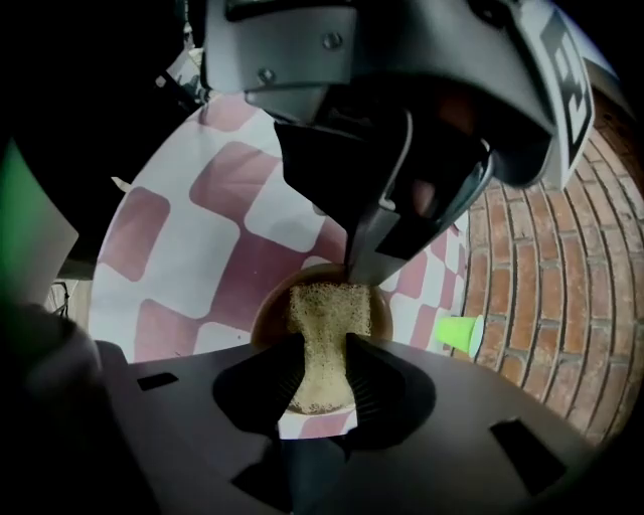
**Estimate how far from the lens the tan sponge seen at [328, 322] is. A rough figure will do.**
Approx. 11 centimeters

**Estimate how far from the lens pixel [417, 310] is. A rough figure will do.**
Approx. 23 centimeters

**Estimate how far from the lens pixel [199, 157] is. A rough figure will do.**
Approx. 12 centimeters

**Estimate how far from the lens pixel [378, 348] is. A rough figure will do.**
Approx. 7 centimeters

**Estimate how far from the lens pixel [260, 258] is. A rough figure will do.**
Approx. 14 centimeters

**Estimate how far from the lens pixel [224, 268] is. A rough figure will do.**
Approx. 13 centimeters

